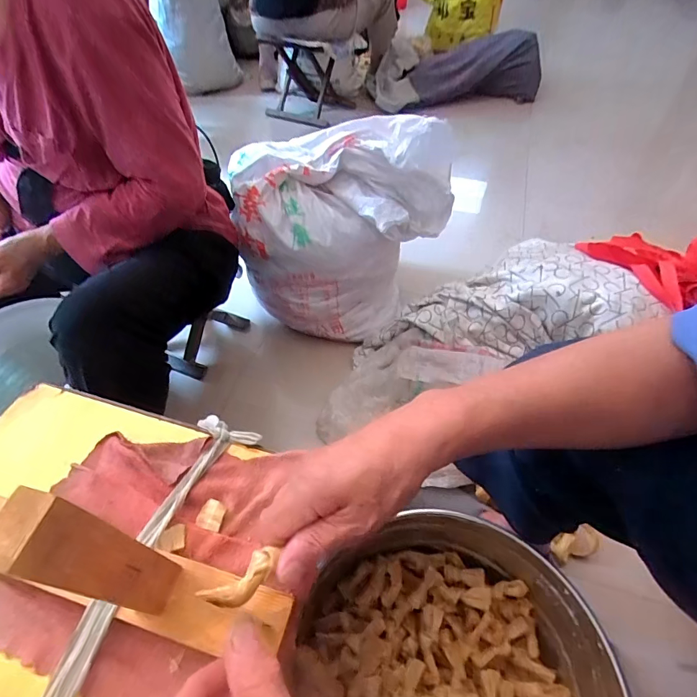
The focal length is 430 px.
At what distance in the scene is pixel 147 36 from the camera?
21.78 inches

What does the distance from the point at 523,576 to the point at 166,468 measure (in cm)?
39.2

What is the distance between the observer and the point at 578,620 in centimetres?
40.4

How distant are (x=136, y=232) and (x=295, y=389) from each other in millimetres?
574

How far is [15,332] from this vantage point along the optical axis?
0.772 m

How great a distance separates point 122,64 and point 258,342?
2.160 ft

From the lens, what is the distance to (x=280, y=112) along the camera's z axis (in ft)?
6.330

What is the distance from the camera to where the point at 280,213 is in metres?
0.813

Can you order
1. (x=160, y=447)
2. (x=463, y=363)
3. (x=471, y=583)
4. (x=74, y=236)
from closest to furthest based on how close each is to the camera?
(x=160, y=447) → (x=471, y=583) → (x=74, y=236) → (x=463, y=363)

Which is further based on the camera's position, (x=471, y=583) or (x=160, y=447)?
(x=471, y=583)

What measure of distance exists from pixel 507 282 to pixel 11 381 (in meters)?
0.979

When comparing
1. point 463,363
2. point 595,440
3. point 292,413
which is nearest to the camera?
point 595,440

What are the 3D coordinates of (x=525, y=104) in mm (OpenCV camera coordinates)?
(958, -1321, 2305)

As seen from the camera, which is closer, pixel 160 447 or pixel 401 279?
pixel 160 447

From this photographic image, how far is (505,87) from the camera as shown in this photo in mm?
2207

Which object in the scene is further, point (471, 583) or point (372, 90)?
point (372, 90)

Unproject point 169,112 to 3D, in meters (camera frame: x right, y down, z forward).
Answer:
(-0.248, -0.327, 0.589)

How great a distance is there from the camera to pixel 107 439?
0.380 metres

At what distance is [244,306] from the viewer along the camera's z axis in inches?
40.88

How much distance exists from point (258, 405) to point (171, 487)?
2.243ft

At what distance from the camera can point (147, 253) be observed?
66.5cm

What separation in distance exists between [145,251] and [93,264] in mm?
75

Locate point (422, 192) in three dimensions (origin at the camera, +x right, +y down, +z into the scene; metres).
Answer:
(0.142, -0.302, 0.822)
